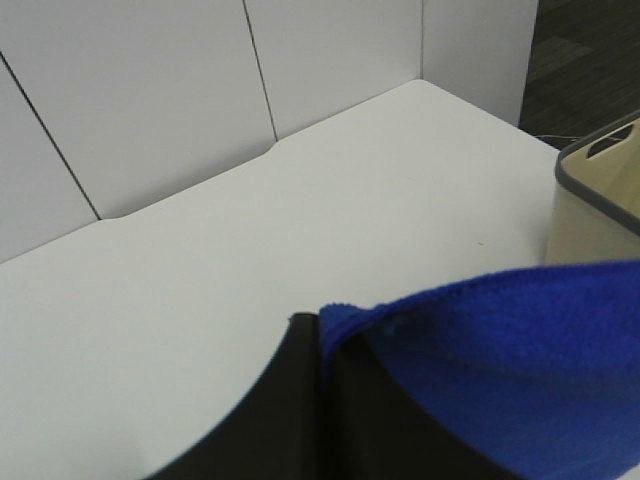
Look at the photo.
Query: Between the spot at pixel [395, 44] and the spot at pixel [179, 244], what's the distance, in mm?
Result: About 651 millimetres.
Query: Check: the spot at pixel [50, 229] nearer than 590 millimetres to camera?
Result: No.
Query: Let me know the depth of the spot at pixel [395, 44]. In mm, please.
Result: About 1120 millimetres.
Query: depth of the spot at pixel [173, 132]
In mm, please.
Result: About 952 millimetres.
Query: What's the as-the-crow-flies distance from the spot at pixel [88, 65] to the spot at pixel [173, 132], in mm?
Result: About 192 millimetres.
